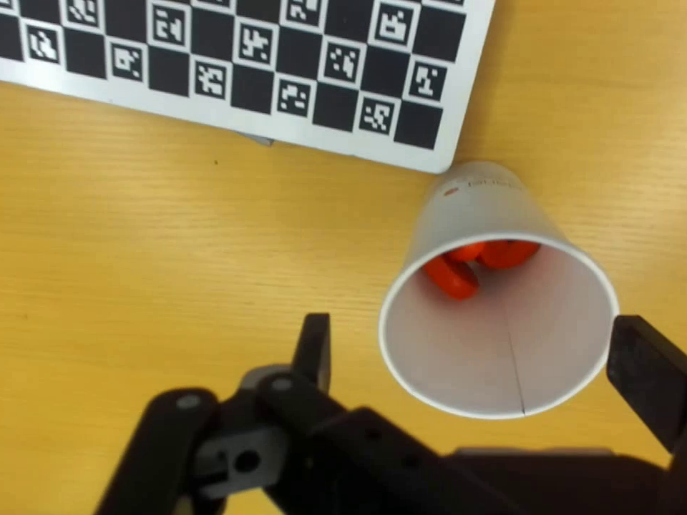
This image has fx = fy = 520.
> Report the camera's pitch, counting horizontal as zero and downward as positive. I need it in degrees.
59
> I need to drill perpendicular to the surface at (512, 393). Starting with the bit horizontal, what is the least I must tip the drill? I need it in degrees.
10
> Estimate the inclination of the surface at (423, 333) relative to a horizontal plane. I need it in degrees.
87
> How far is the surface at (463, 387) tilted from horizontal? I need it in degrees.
82
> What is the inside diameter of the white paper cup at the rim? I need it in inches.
3.2
